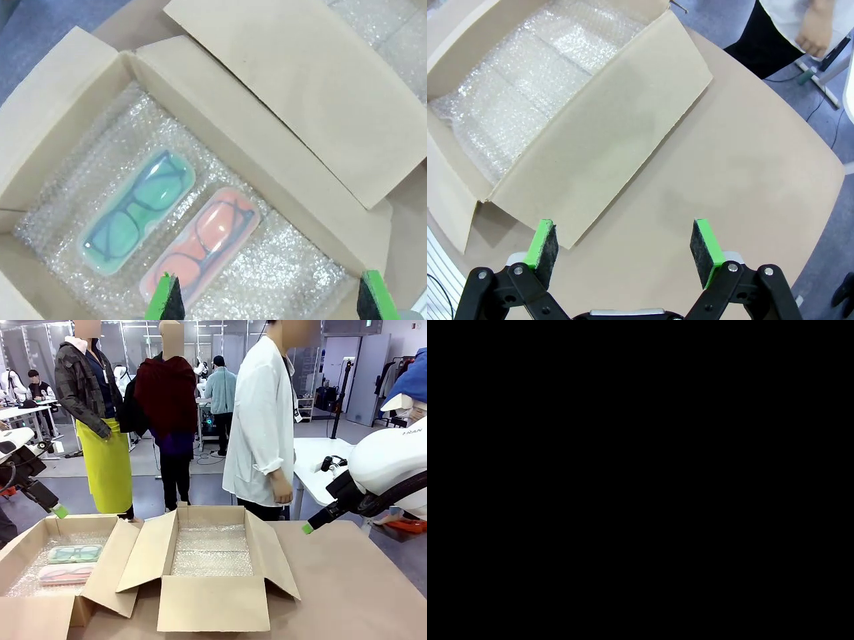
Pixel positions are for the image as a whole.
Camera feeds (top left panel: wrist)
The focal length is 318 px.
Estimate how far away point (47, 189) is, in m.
0.336
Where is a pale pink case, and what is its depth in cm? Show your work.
Location: (203, 245)
Edge pixels: (179, 234), (220, 270)
Size in the image = √((220 − 179)² + (270 − 234)²) = 55 px
Real size ≈ 6.4 cm
Depth = focal length × real size ÷ size in the image = 318 × 6.4 ÷ 55 = 37.0 cm
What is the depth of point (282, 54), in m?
0.323
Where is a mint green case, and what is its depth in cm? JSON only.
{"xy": [138, 210], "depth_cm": 32.6}
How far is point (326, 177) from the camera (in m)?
0.346
